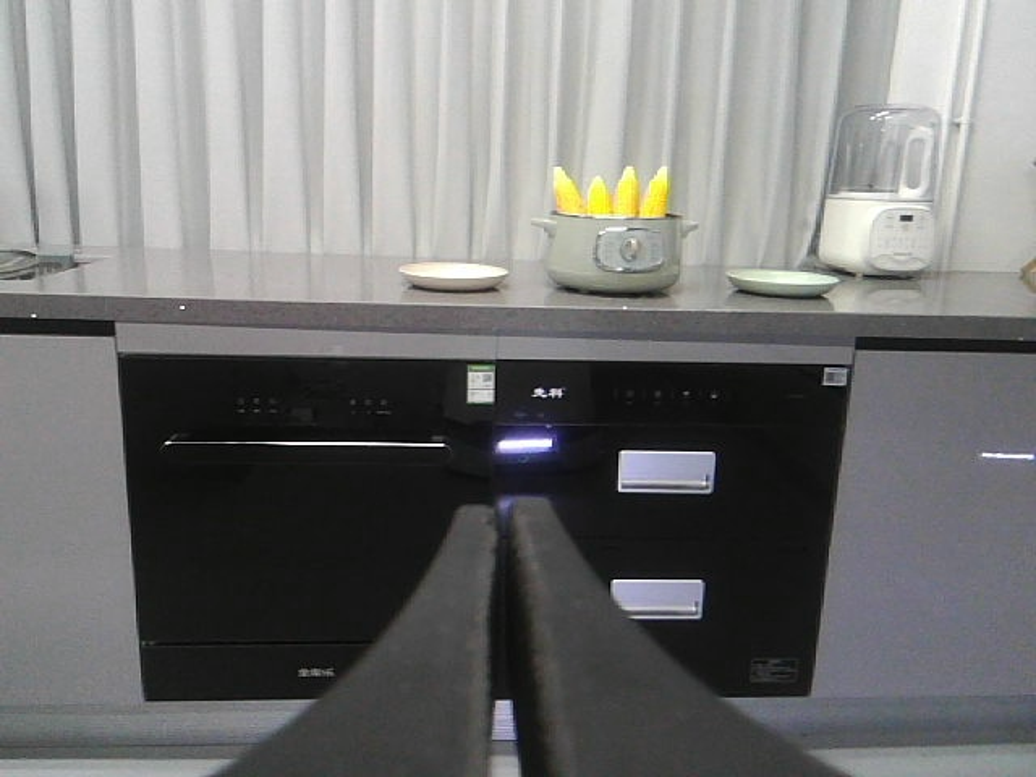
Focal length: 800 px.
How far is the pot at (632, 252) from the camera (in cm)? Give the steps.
Real size ≈ 22.6 cm
Edges: (549, 252), (680, 253)
Size in the image = √((680 - 549)² + (253 - 252)²) = 131 px
Distance from the camera = focal length · real size / size in the image = 800 · 22.6 / 131 = 138.0 cm
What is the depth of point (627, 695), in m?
0.070
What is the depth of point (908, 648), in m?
1.458
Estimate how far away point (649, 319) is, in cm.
127.6
